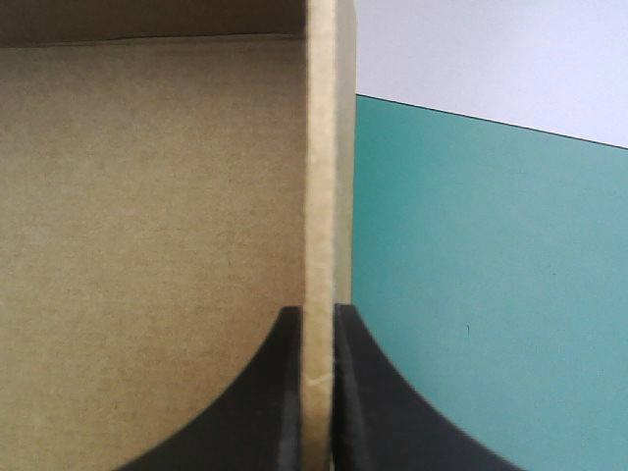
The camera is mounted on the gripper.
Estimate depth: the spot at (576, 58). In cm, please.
It's roughly 50.8 cm from the lens.
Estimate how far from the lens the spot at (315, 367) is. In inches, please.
It's roughly 3.5 in from the lens.
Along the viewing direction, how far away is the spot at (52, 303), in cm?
Depth: 18.9 cm.
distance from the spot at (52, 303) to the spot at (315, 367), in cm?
That's roughly 14.3 cm.
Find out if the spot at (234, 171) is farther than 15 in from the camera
No.
